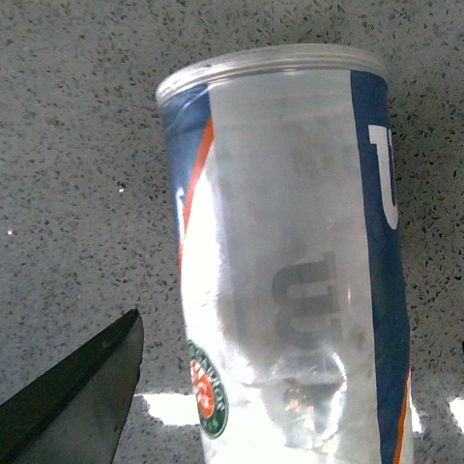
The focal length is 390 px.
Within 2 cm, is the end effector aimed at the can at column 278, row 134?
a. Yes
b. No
b. No
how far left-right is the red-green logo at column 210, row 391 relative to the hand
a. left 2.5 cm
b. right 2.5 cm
a. left 2.5 cm
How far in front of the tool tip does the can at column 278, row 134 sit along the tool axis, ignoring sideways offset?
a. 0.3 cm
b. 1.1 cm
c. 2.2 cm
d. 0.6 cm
c. 2.2 cm
